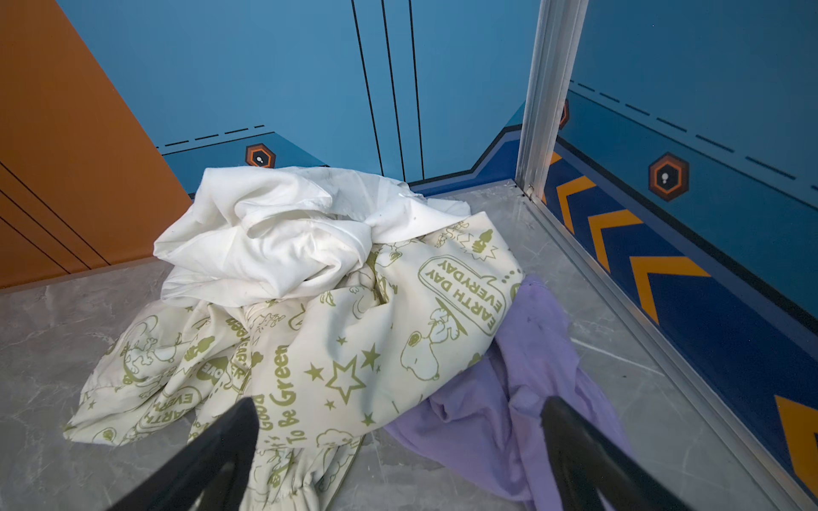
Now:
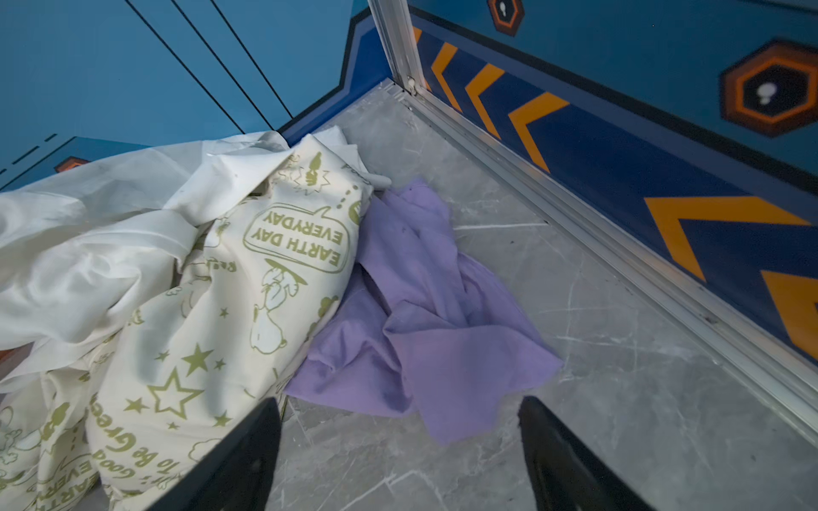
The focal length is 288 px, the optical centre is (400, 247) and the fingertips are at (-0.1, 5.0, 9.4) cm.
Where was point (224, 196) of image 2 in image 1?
[399, 230]
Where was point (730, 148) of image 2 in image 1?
out of view
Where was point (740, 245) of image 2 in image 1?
out of view
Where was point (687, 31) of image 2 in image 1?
out of view
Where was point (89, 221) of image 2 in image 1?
[324, 212]
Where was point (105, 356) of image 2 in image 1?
[276, 316]
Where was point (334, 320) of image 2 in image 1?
[464, 375]
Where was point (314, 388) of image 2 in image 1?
[414, 428]
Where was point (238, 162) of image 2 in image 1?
[422, 210]
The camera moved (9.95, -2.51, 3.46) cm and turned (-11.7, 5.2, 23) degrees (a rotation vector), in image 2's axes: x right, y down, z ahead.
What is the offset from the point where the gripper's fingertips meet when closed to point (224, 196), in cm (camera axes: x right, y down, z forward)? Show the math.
Match in image 1: (399, 230)
Lens distortion: small
Corrected for the turn = (399, 230) rotated by (11.7, -5.2, -23) degrees = (354, 178)
Shift in x = 354 − 224 = 130 px
Pixels from centre = 354 − 400 = -46 px
Depth = (focal length × move right − pixels from centre × move ahead) / shift = (288 × 9.95 − (-46) × 3.46) / 130 = (2865.6 − (-159.16)) / 130 = 3024.76 / 130 = 23.3 cm
Right of the camera ≈ -14.3 cm
Down from the camera ≈ -3.9 cm
Offset = (right, down, depth) − fingertips = (-14.3, -3.9, 23.3) − (-0.1, 5.0, 9.4) = (-14.2, -8.9, 13.9) cm
If I closed now, would that point be between the fingertips? no
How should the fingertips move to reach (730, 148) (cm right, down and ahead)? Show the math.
Match in image 1: out of view, so can't triangulate
Depth by eye ≈ 17.5 cm
Right of the camera ≈ 20.2 cm
Down from the camera ≈ -5.6 cm
Offset = (right, down, depth) − fingertips = (20.2, -5.6, 17.5) − (-0.1, 5.0, 9.4) = (20.3, -10.6, 8.1) cm
If I closed now, would that point be between the fingertips? no
